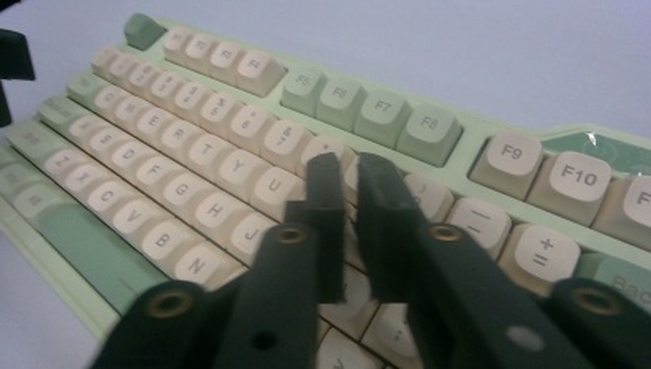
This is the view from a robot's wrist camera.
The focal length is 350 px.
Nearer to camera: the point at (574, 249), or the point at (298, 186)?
I'd say the point at (574, 249).
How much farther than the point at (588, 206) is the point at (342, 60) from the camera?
by 11.1 centimeters
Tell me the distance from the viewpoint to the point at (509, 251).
Depth: 9.8 centimeters.
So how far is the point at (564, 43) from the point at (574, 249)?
Somewhere around 14.7 centimeters.
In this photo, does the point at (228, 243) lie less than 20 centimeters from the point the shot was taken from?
Yes
